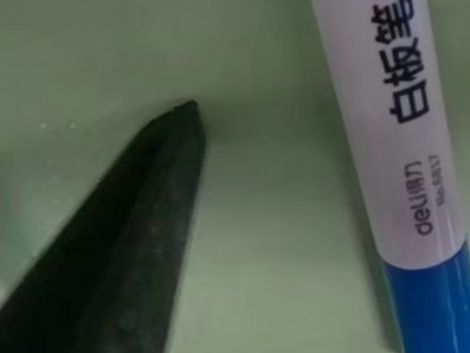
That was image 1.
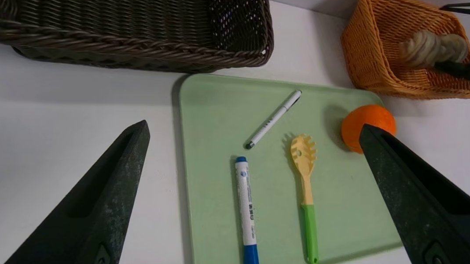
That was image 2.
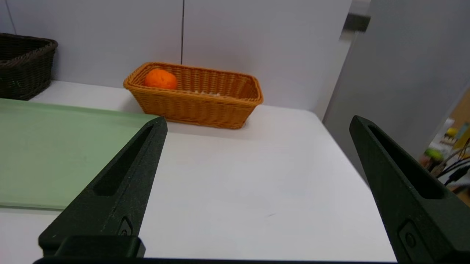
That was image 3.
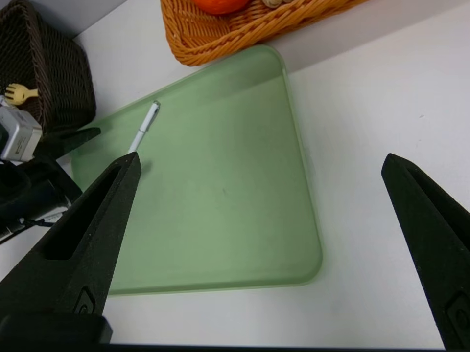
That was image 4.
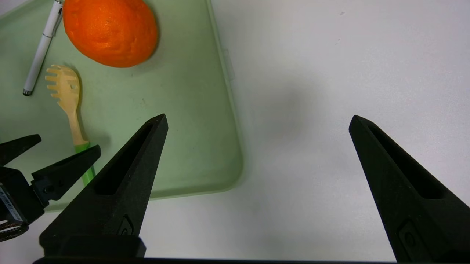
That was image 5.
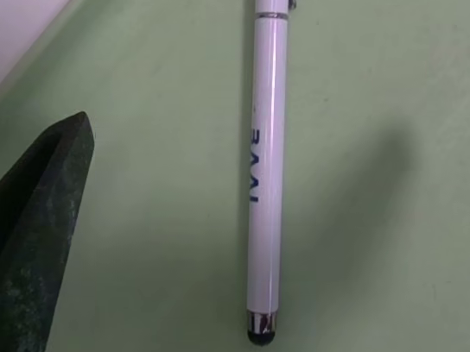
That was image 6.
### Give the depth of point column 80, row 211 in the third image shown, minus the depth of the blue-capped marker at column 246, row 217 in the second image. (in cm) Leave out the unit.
-27.2

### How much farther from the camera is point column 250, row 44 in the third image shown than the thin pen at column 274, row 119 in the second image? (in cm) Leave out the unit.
20.9

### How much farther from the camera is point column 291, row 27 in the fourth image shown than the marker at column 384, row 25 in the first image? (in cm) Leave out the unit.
24.4

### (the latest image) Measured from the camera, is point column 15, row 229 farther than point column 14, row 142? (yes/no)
No

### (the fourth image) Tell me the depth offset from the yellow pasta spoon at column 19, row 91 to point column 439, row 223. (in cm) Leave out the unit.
-49.1

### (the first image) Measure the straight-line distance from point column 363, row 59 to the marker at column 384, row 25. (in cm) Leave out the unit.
0.6

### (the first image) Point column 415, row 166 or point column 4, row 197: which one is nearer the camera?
point column 415, row 166

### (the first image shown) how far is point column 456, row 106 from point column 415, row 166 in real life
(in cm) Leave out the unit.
1.7

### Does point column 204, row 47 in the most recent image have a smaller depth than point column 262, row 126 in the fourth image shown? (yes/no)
Yes

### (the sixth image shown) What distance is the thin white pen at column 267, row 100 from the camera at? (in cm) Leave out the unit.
15.2

